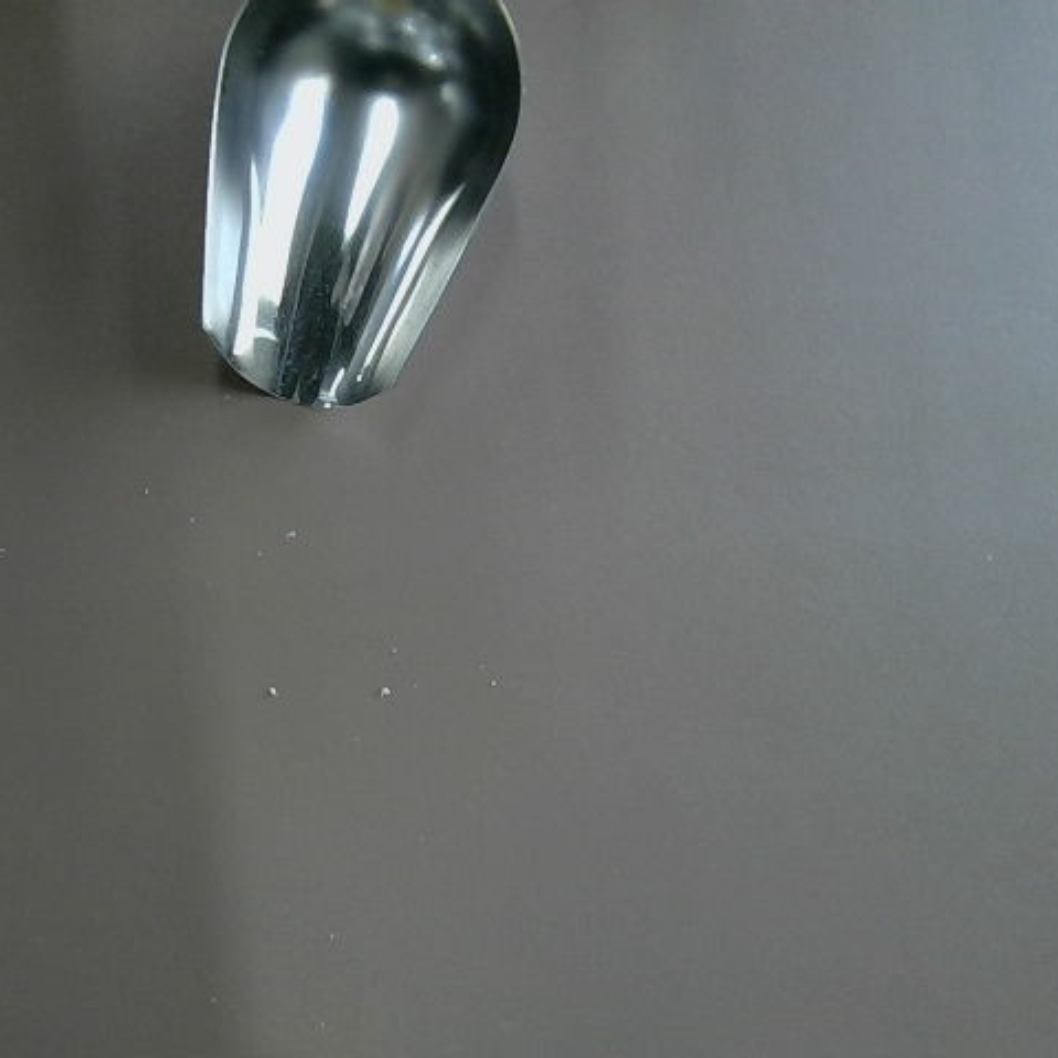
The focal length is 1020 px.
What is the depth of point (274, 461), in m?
0.36
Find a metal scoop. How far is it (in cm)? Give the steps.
Pixel: (364, 111)
Opposite edges: (211, 191), (479, 207)
Size in pixels = √((479 − 211)² + (207 − 191)²) = 268 px
Real size ≈ 8.9 cm
Depth = focal length × real size / size in pixels = 1020 × 8.9 / 268 = 33.9 cm
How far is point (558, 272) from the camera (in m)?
0.36
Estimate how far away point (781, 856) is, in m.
0.36
